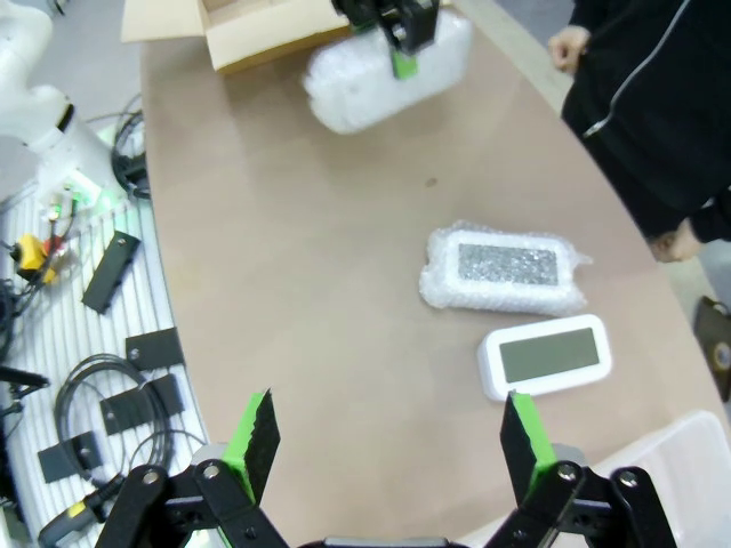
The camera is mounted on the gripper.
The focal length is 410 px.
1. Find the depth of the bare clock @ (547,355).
385 millimeters.
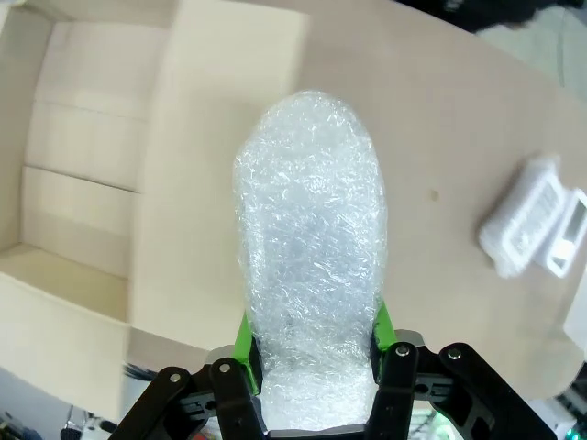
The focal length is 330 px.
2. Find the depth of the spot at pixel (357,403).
132 millimeters.
